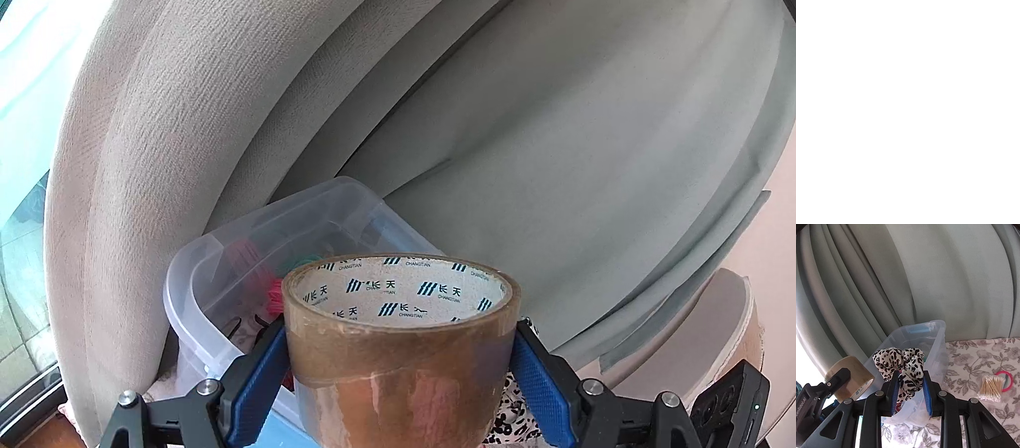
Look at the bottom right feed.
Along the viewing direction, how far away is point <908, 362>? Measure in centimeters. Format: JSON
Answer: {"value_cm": 14.3}
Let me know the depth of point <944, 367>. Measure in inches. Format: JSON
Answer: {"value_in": 12.6}
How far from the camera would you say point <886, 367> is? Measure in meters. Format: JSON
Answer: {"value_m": 0.146}
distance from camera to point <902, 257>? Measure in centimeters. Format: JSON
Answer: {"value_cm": 26.4}
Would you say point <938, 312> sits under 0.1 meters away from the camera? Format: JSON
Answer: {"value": false}
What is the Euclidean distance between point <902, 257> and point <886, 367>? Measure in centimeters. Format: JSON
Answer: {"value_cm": 31.5}
